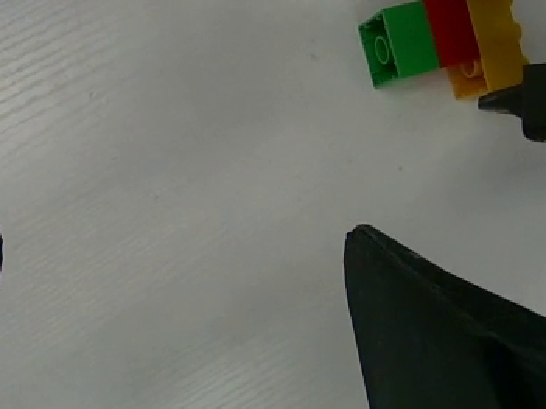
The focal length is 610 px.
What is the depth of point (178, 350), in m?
0.28
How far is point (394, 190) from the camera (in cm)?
29.1
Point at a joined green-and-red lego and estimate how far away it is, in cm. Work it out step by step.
Position in the image: (425, 34)
Edges: (364, 52), (471, 23)
Size in the image = √((471 - 364)² + (52 - 23)²) = 111 px
True size ≈ 4.8 cm
Distance = focal length × true size / size in the image = 610 × 4.8 / 111 = 26.4 cm
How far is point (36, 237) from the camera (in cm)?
27.8
